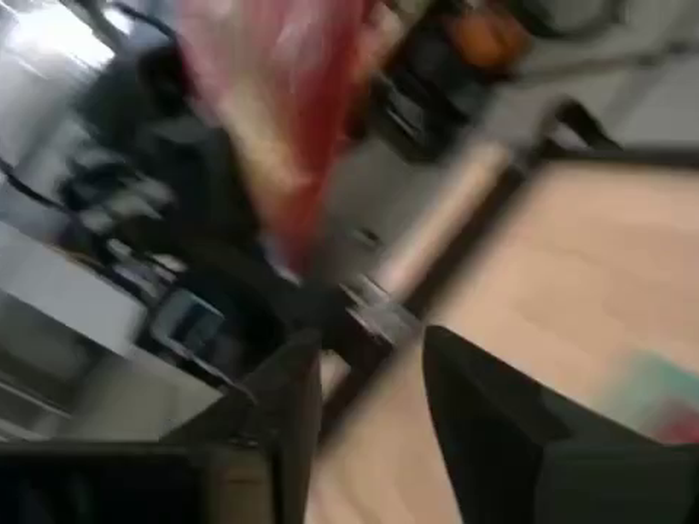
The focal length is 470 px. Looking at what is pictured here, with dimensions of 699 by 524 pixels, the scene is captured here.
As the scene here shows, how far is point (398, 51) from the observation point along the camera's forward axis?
9.413ft

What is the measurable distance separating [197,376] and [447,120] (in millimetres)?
2149

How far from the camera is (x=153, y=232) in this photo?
11.21 inches

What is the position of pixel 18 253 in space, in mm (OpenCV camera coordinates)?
(-3143, -76, 4264)

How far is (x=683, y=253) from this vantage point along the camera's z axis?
0.43 m

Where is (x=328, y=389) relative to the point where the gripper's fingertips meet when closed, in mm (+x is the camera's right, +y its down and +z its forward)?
(-38, 174, 603)

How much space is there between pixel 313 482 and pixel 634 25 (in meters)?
2.51

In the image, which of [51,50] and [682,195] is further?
[51,50]

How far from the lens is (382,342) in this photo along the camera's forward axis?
666 mm

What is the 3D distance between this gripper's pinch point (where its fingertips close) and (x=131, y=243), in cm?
22.5

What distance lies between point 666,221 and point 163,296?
242.9 centimetres

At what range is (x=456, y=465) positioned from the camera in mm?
86

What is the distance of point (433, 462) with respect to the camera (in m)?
0.51

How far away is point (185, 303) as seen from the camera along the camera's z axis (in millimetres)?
2529

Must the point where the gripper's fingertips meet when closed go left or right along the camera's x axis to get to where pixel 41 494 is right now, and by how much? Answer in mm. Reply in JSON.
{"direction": "left", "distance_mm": 28}

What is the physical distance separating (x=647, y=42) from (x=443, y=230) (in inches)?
77.82

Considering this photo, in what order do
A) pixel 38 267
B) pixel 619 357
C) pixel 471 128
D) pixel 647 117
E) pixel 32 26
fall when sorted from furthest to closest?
pixel 38 267 → pixel 32 26 → pixel 471 128 → pixel 647 117 → pixel 619 357

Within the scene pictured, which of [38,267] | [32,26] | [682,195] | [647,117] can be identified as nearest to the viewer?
[682,195]

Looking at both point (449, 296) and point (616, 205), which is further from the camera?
point (449, 296)

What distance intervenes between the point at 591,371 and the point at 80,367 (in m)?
5.33

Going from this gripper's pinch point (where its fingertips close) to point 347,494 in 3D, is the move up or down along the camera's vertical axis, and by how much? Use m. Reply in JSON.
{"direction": "down", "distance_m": 0.264}

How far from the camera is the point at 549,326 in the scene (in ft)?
1.63

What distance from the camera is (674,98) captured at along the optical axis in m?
1.78

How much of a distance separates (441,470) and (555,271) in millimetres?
250

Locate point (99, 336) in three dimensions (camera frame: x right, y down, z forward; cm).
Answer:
(-253.5, 76.0, 461.4)

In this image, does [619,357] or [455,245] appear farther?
[455,245]

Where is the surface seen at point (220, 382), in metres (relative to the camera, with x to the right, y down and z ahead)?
(-0.775, 0.719, 2.773)
